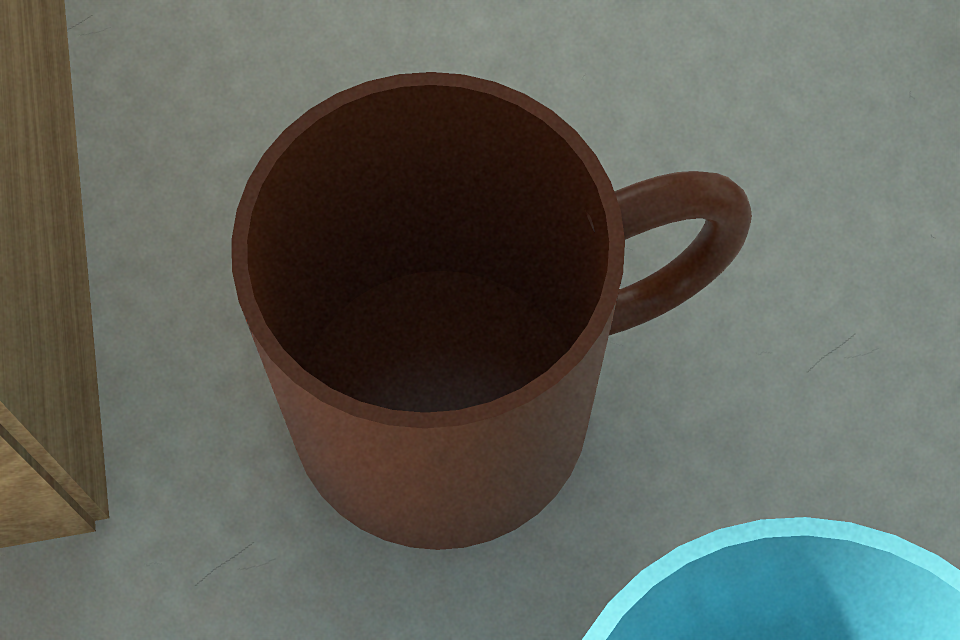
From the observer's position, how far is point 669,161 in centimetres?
38.6

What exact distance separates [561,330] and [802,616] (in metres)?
0.11

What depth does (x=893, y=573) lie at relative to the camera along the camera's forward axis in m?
0.23

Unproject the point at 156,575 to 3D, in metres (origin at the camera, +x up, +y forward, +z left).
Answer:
(-0.061, 0.343, 0.077)

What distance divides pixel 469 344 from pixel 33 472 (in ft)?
0.37

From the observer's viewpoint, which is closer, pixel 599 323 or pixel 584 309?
pixel 599 323

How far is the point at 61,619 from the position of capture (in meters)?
0.34

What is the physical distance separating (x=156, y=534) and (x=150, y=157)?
104 millimetres

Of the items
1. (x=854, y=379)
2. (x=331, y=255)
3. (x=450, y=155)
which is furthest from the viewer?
(x=854, y=379)

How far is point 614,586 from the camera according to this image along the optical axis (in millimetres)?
342

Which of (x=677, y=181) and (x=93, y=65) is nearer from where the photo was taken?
(x=677, y=181)

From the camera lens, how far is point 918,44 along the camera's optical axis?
0.40 m

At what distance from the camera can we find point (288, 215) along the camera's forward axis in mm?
300

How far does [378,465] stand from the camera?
11.26 inches

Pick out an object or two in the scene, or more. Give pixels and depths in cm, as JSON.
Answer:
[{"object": "mug", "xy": [451, 296], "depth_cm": 36.7}]

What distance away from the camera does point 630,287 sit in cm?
34.3

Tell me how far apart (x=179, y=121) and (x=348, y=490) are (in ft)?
0.42

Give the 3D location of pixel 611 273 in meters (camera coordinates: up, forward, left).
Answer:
(0.009, 0.271, -0.025)
